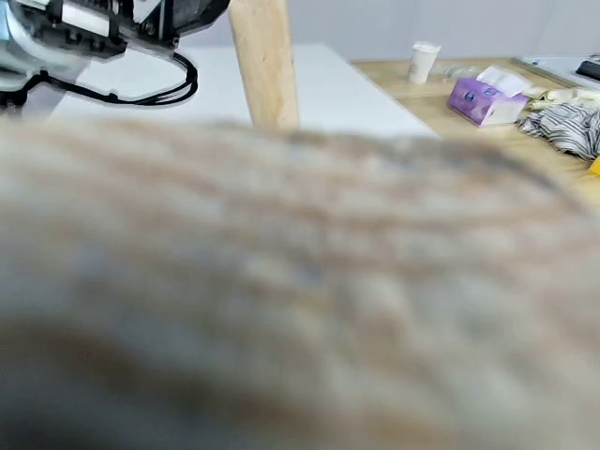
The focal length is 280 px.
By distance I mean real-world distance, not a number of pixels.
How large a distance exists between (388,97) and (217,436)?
703mm

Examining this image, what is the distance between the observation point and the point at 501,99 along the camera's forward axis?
0.553 meters

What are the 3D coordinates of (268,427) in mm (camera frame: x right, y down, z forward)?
(-13, 66, 99)

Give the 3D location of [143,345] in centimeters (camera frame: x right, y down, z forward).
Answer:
(-5.2, 3.5, 9.1)

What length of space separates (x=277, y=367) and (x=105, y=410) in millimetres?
53

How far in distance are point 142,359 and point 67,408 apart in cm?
2.0

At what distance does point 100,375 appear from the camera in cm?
7.8

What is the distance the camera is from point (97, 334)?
0.090m

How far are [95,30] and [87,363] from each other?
0.235 metres

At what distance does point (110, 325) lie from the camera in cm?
9.5

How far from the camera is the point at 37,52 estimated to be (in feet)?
0.655

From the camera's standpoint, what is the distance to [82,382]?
0.075 m

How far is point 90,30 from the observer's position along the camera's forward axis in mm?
197

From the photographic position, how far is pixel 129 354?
0.086 metres

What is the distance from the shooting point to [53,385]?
7.4 centimetres

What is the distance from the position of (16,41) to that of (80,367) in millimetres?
256

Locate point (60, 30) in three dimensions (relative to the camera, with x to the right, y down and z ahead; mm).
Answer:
(-168, -140, 190)
